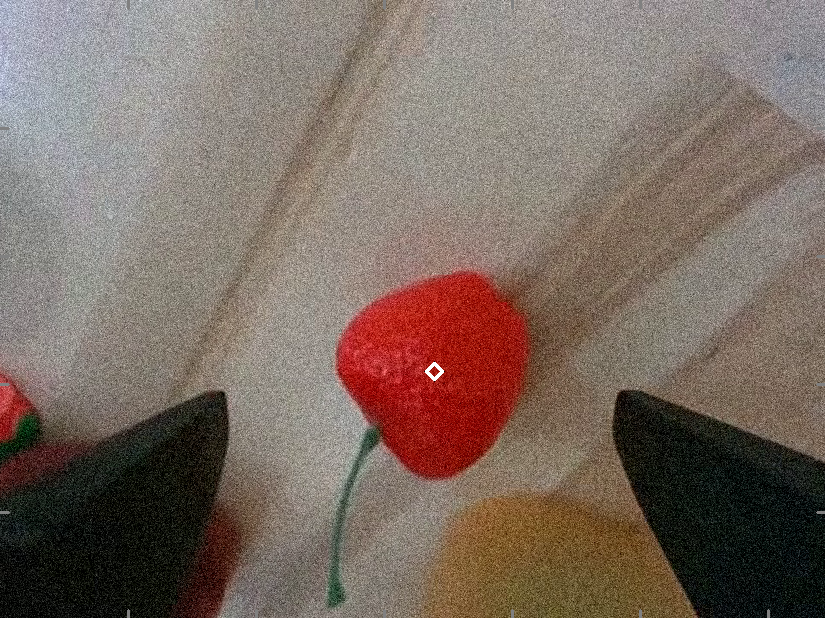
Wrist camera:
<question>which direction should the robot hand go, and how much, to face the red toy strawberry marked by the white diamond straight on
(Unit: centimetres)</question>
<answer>0.1 cm right, 0.8 cm up</answer>
